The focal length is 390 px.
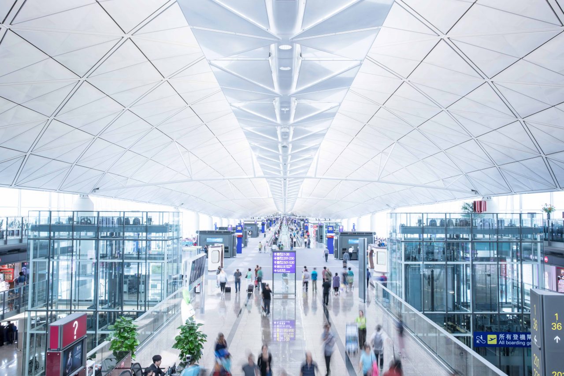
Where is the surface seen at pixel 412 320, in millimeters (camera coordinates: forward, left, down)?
(13789, -4564, 4649)

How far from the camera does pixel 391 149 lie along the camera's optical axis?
3170 centimetres

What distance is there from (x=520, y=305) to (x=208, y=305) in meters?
14.8

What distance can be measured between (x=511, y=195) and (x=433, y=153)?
35.2ft

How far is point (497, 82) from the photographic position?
1627cm

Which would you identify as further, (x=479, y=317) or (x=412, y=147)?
(x=412, y=147)

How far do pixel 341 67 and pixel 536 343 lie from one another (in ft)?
43.1

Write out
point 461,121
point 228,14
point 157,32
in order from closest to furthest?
point 228,14
point 157,32
point 461,121

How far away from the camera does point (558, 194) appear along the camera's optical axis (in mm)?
30047

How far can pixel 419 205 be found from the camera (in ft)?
180

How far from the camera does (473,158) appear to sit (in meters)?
27.6

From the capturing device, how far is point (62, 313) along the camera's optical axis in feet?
59.6

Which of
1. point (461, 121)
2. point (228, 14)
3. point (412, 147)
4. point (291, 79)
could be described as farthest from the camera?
point (412, 147)

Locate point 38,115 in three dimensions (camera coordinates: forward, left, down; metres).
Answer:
(18.16, 11.24, -3.36)

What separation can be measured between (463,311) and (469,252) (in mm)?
2761

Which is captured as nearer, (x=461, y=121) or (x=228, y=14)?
(x=228, y=14)

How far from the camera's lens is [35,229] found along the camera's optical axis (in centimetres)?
1823

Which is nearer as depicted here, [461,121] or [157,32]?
[157,32]

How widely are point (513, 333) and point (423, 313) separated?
370 centimetres

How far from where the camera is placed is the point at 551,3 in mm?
10828

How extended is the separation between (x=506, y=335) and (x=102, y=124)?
22196mm

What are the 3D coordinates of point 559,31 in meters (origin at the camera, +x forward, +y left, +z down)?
(11.85, -8.37, -4.71)

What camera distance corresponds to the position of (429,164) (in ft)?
109
